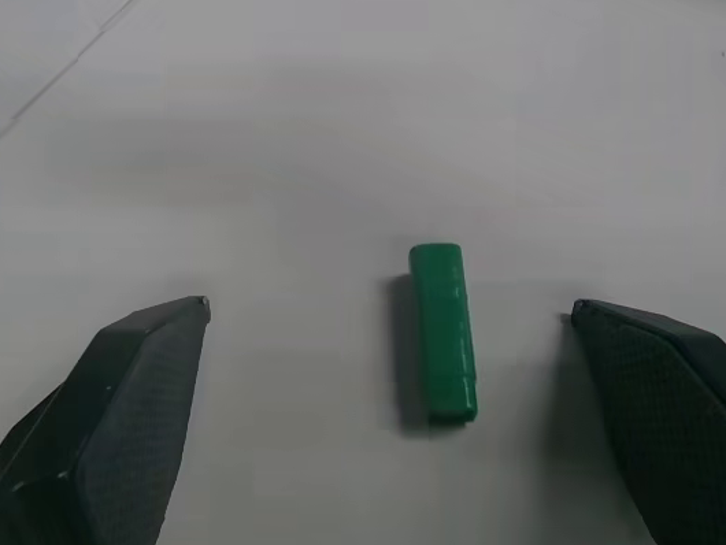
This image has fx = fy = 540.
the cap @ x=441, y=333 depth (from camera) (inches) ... 4
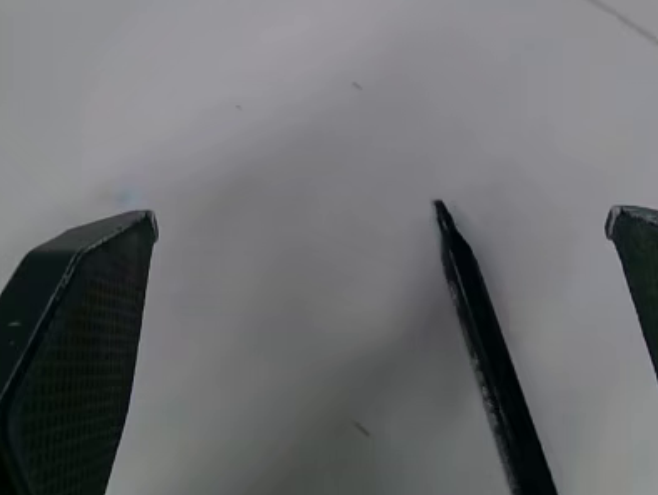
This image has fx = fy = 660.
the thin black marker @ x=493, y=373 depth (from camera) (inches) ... 7
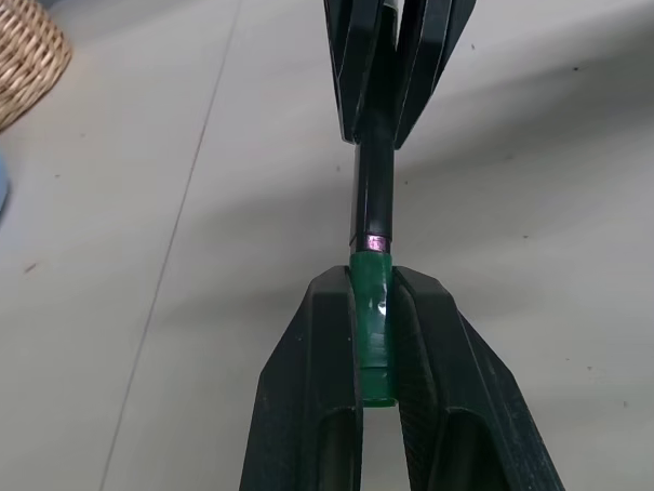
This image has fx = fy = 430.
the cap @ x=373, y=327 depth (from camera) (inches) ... 4
